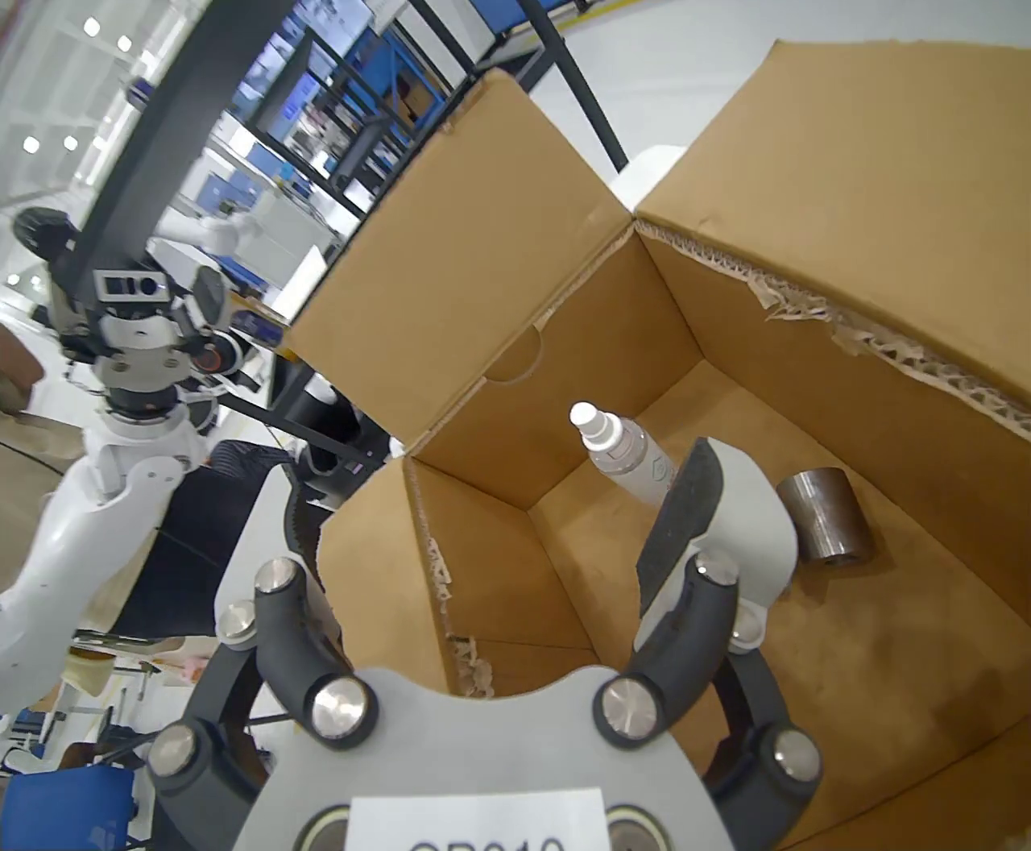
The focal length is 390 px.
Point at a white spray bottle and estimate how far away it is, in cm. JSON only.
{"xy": [619, 451], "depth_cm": 24.2}
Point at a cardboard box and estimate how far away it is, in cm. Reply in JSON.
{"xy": [845, 202], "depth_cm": 15.5}
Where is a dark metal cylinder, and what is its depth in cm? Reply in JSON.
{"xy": [825, 516], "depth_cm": 21.7}
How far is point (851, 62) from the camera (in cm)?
17.3
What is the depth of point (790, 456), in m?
0.266
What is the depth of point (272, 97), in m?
1.062
